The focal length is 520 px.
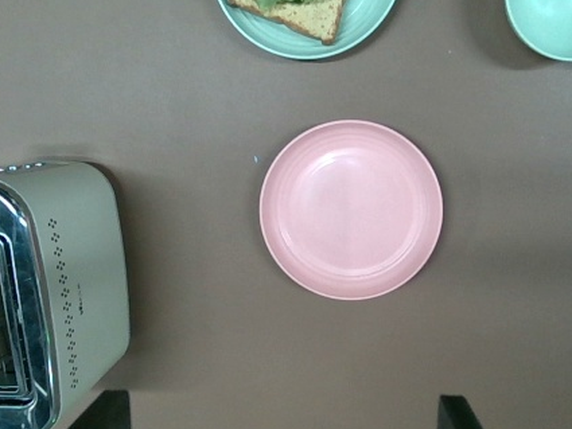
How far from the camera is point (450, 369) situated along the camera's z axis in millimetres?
603

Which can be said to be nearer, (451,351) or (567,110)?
(567,110)

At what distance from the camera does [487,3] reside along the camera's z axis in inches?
20.76

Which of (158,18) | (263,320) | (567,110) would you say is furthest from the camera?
(263,320)

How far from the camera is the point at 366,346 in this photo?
2.009 ft

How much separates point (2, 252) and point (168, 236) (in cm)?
19.4

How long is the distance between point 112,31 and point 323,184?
287 mm

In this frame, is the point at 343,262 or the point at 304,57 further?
the point at 343,262

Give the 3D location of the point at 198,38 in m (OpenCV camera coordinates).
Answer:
(-0.094, -0.191, 0.576)

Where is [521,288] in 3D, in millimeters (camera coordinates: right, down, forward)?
(268, 84, 574)

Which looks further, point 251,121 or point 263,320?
point 263,320

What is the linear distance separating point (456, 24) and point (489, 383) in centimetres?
40.9

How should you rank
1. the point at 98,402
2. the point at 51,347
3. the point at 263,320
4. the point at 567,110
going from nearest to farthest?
the point at 98,402 < the point at 51,347 < the point at 567,110 < the point at 263,320

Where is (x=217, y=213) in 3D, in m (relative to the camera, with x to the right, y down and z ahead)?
(-0.078, -0.001, 0.609)

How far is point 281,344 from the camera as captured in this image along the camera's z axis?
0.63 meters

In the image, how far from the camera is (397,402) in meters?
0.62

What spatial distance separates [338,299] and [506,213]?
0.692 ft

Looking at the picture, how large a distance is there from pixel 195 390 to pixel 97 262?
214 millimetres

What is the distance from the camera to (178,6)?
57.2cm

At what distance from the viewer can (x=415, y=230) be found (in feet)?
1.89

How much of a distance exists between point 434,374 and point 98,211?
1.390 feet

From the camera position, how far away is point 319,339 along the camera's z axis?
61.9 cm

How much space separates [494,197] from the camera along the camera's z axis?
56.1cm
